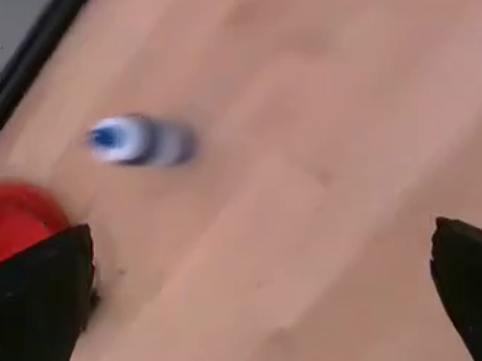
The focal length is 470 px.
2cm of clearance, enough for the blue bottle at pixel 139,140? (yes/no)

No

